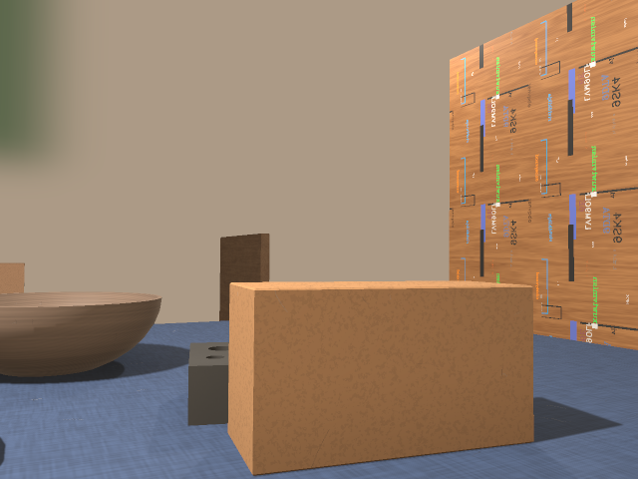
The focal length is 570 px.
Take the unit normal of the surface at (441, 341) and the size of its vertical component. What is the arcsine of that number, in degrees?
0

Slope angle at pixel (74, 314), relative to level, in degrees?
82

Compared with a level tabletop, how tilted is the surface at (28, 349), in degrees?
54

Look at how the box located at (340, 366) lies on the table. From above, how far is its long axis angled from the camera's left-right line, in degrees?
19

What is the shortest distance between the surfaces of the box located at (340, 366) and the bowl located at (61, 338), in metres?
0.15

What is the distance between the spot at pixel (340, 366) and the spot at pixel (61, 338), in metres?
0.23

